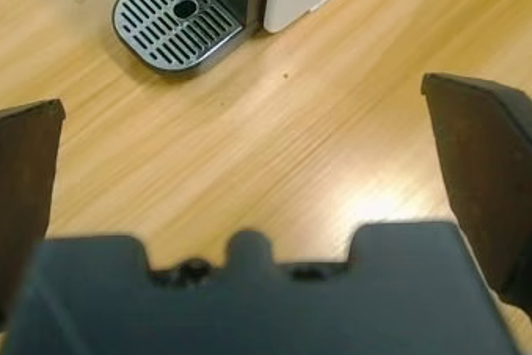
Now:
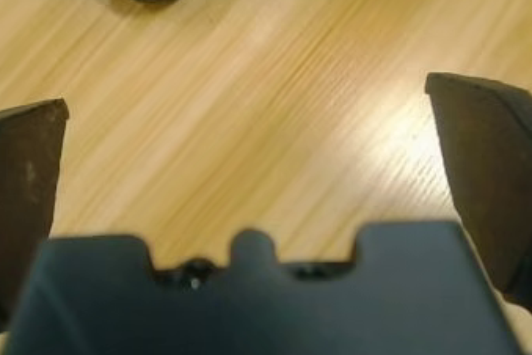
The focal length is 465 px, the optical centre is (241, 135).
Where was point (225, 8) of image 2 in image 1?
[237, 95]
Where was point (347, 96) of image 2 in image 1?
[338, 202]
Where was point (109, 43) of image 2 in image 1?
[121, 106]
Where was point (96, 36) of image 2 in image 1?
[109, 97]
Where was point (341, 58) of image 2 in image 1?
[337, 164]
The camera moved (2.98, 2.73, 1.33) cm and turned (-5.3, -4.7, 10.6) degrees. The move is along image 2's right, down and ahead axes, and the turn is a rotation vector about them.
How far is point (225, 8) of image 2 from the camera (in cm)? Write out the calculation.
Same point in image 1: (237, 95)
Lens distortion: small
With the camera's turn undone = (237, 95) rotated by (5.3, 4.7, -10.6) degrees = (264, 49)
Shift in y = 49 - 8 = 41 px
Pixels from centre = 49 - 135 = -86 px
Depth = (focal length · move down - pixels from centre · move ahead) / shift = (465 · 2.73 - (-86) · 1.33) / 41 = (1269.45 - (-114.38)) / 41 = 1383.83 / 41 = 33.8 cm
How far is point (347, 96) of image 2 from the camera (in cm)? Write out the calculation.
Same point in image 1: (338, 202)
Lens distortion: small
With the camera's turn undone = (338, 202) rotated by (5.3, 4.7, -10.6) degrees = (384, 137)
Shift in y = 137 - 96 = 41 px
Pixels from centre = 137 - 135 = 2 px
Depth = (focal length · move down - pixels from centre · move ahead) / shift = (465 · 2.73 - 2 · 1.33) / 41 = (1269.45 - 2.66) / 41 = 1266.79 / 41 = 30.9 cm
